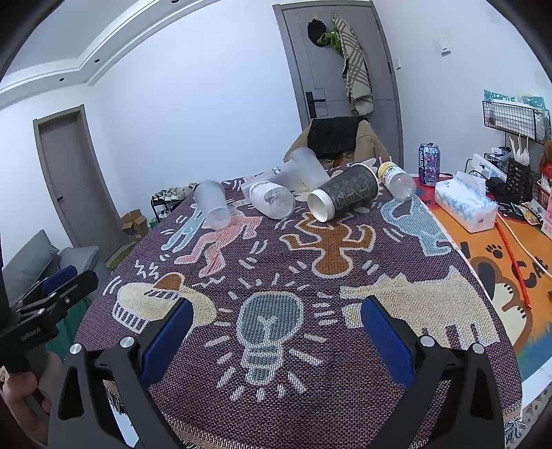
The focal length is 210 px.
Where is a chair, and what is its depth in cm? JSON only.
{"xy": [340, 137], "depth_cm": 95.4}
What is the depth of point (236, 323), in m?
0.245
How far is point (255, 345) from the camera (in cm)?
21.3
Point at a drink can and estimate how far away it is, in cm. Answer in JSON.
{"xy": [429, 164], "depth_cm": 43.5}
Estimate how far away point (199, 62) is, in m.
1.390
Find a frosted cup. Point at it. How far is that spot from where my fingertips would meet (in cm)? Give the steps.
Where the fingertips would meet: at (277, 295), depth ≈ 12.9 cm
Frosted cup: at (212, 204), depth ≈ 47.1 cm
Forward = object depth − fingertip depth = 47.1 − 12.9 = 34.2 cm
Right of the fingertips ≈ -14.8 cm
Down from the fingertips ≈ -11.1 cm
Distance = √(forward² + right² + down²) = √(34.2² + (-14.8)² + (-11.1)²) = 38.9 cm
